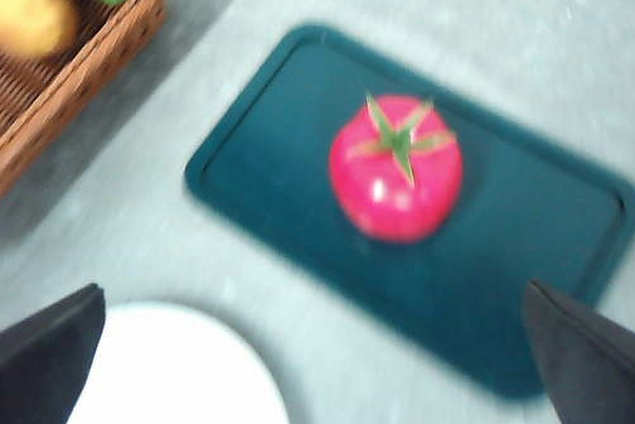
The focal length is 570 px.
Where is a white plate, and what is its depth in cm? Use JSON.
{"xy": [179, 393], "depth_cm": 34.3}
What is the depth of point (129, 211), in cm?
38.9
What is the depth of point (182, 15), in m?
0.438
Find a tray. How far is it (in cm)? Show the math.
Location: (539, 212)
Edge pixels: (243, 92), (586, 302)
Apparent size = sqrt((586 - 243)**2 + (302 - 92)**2) = 402 px
Physical size ~ 25.8 cm
Distance from the camera = focal length * physical size / apparent size = 570 * 25.8 / 402 = 36.6 cm
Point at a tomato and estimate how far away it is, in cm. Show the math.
Location: (394, 158)
Edge pixels: (395, 96), (395, 241)
Apparent size = 241 - 96 = 145 px
Physical size ~ 8.4 cm
Distance from the camera = focal length * physical size / apparent size = 570 * 8.4 / 145 = 33.0 cm
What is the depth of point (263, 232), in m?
0.370
